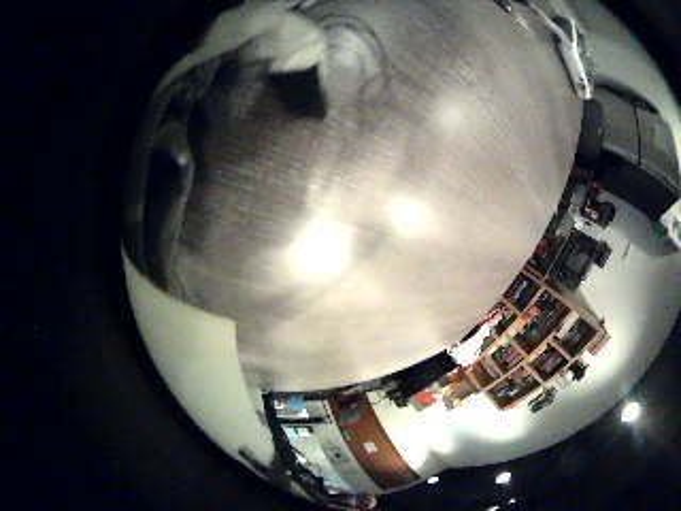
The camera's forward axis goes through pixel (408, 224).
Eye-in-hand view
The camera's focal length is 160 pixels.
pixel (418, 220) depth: 0.11 m
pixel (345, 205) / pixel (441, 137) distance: 0.07 m
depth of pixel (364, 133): 0.07 m
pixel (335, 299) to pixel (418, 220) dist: 0.09 m
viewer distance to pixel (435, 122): 0.08 m
